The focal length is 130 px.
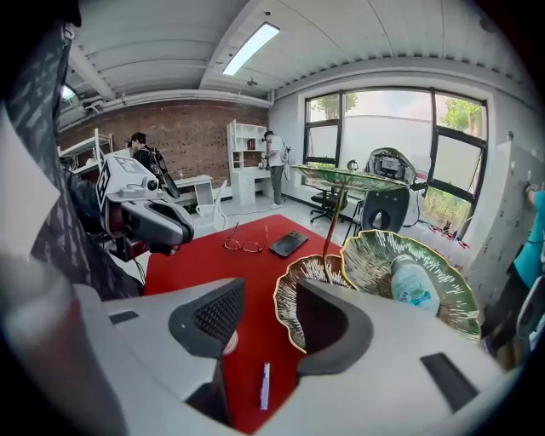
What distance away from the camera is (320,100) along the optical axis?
2.27m

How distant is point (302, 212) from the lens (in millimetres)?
2744

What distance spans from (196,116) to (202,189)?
1780 millimetres

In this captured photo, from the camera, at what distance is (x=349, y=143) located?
2.17m

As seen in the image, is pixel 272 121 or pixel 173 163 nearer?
pixel 173 163

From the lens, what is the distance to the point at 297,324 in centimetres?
18.8

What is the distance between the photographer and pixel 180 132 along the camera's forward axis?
2228 millimetres

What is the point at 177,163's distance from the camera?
245.3 centimetres

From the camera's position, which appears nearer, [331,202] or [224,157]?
[331,202]

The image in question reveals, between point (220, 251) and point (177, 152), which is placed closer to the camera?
point (220, 251)

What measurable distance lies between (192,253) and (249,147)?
3447 millimetres

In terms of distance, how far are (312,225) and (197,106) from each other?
364.5 centimetres

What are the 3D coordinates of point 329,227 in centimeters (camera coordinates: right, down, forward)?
(102.2, 19.6, 214.8)

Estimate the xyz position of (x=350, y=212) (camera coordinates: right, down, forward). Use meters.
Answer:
(1.548, -0.082, 2.282)

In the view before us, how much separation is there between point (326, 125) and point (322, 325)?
3375mm

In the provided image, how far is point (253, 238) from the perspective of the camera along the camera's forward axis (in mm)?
493

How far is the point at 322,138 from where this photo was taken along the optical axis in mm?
2628
